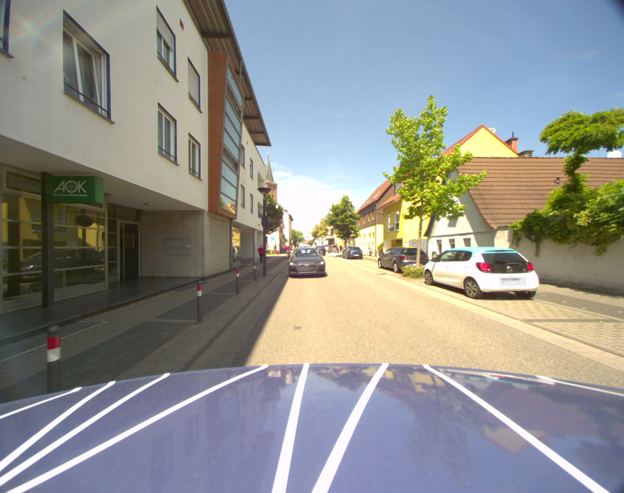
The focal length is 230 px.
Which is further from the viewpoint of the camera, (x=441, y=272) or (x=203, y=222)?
(x=203, y=222)

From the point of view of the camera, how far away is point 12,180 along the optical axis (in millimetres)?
4440

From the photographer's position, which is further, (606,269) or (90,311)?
(606,269)

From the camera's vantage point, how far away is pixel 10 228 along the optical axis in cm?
438

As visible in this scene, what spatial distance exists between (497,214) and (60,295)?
1685 centimetres

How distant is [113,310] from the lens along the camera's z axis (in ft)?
17.2

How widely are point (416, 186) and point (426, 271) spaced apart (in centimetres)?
396

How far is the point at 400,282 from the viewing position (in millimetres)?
10460

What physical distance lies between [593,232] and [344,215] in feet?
72.9

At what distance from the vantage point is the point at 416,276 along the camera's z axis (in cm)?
1071

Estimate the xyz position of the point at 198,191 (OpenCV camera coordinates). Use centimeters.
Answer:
(-453, -218, 910)

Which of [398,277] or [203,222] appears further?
[398,277]

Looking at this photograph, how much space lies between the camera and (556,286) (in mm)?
8666

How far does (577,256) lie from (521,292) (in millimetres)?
3880

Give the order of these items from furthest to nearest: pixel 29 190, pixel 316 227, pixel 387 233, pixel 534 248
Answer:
pixel 316 227 → pixel 387 233 → pixel 534 248 → pixel 29 190

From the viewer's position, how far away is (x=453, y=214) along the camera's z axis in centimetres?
1059

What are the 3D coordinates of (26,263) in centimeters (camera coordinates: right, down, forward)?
(-607, 36, 480)

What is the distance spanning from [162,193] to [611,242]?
13296mm

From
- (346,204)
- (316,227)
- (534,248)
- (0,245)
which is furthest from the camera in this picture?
(316,227)

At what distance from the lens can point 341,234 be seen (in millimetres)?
29479

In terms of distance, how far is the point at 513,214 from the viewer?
469 inches

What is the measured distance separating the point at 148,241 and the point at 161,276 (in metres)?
1.53

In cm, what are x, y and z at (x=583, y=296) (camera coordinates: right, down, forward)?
(823, 153, 729)
